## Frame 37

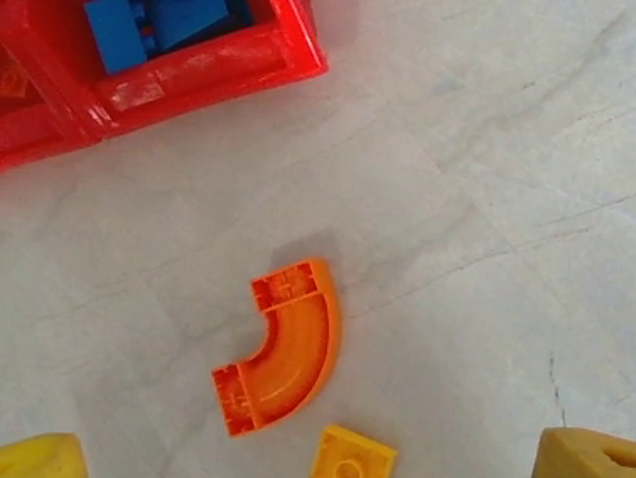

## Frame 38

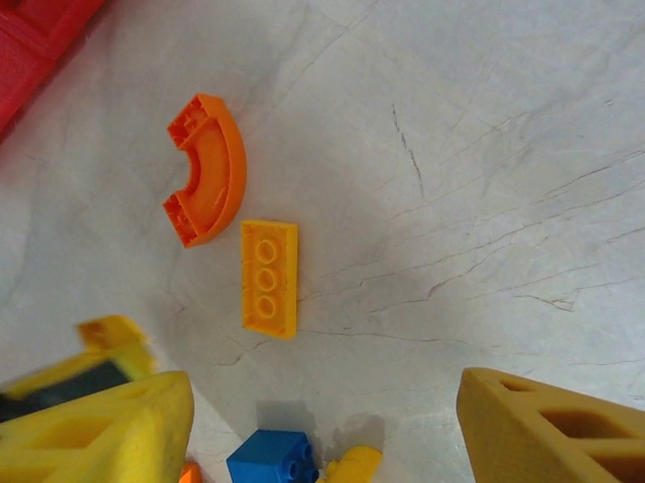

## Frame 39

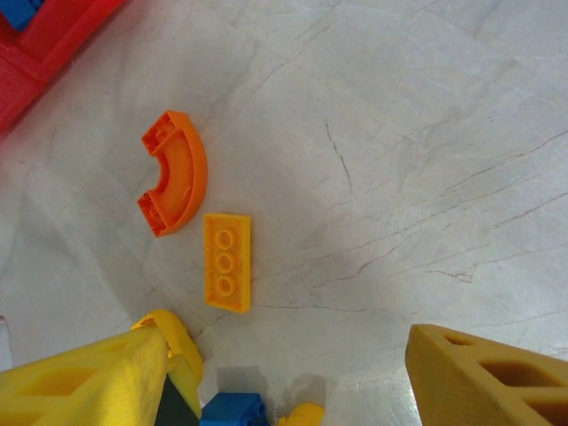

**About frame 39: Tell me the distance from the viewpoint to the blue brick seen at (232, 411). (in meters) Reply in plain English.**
0.234 m, roughly.

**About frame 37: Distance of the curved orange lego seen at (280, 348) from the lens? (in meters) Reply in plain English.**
Estimated at 0.300 m.

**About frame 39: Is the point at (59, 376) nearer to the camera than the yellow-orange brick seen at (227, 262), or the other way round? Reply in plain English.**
That would be the point at (59, 376).

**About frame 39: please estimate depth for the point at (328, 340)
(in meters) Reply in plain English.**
0.218 m or so.

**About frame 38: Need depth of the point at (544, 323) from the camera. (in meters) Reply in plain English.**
About 0.167 m from the camera.

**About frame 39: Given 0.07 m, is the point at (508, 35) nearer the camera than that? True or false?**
false

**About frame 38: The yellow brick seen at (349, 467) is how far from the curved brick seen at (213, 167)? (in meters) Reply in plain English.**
0.179 m or so.

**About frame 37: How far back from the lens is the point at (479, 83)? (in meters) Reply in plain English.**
I'd estimate 0.283 m.

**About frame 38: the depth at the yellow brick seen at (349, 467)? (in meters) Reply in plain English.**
It's 0.208 m away.

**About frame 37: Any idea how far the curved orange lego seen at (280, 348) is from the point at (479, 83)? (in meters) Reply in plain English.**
About 0.145 m.

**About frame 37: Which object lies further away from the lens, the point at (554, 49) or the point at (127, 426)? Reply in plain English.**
Farther: the point at (127, 426)

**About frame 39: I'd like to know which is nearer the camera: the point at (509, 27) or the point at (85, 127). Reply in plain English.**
I'd say the point at (509, 27).

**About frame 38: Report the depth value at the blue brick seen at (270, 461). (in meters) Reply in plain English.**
Around 0.219 m.

